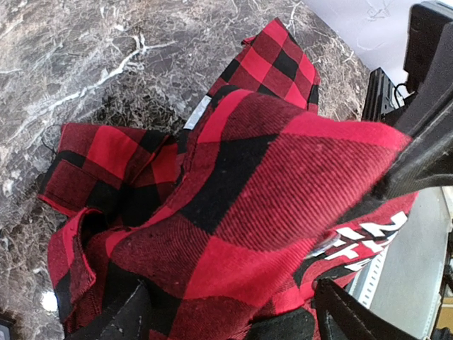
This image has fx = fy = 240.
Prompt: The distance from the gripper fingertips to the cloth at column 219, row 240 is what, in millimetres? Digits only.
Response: 36

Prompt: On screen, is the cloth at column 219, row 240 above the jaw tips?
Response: yes

